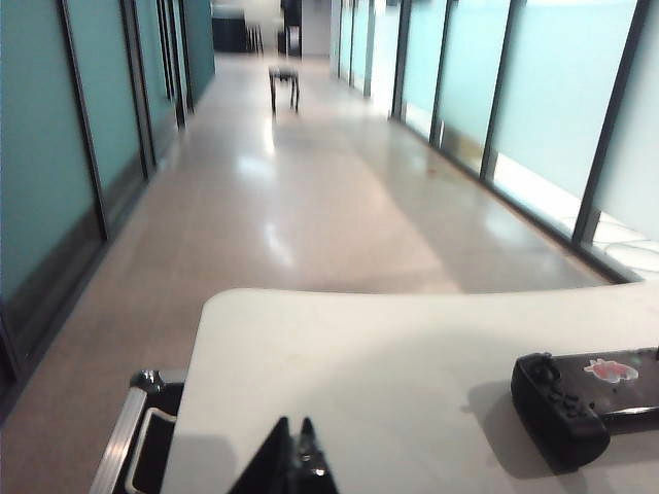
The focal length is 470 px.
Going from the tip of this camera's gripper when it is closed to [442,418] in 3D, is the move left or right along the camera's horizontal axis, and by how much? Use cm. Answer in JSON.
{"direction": "right", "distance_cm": 10.8}

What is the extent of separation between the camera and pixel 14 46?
1394 mm

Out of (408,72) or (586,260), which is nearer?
(586,260)

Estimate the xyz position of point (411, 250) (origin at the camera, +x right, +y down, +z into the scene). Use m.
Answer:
(0.359, 0.012, 2.296)

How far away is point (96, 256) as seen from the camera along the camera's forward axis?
79.85 inches

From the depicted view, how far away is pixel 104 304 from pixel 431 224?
5.463 feet

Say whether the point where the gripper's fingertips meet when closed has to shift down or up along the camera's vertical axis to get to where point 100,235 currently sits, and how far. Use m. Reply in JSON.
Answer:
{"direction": "up", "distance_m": 0.097}

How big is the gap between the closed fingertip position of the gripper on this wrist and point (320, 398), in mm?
381

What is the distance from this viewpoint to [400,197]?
297.8 cm

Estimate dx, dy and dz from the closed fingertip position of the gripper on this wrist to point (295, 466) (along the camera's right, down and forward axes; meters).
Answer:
(0.002, 0.001, -0.011)

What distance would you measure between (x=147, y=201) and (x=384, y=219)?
1381 mm

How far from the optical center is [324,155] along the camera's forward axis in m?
3.715

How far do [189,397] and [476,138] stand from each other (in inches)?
127.37

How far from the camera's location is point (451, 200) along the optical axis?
2979mm

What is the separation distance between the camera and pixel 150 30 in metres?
3.141

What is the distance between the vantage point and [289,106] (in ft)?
17.384

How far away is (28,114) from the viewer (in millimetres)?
1475

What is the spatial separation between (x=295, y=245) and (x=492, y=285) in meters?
0.940

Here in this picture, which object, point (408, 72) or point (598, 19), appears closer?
point (598, 19)

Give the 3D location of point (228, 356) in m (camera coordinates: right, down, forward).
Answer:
(-0.120, 0.118, 0.508)

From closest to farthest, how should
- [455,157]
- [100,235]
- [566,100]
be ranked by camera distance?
1. [100,235]
2. [566,100]
3. [455,157]

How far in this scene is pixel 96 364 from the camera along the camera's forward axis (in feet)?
4.876

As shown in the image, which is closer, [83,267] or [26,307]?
[26,307]

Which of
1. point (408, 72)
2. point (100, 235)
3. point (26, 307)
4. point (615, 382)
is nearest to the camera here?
point (615, 382)

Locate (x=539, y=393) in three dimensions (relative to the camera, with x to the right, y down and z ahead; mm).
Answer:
(184, 134, 432)

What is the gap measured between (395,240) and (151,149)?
1756 millimetres

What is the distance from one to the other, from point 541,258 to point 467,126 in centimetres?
152.9
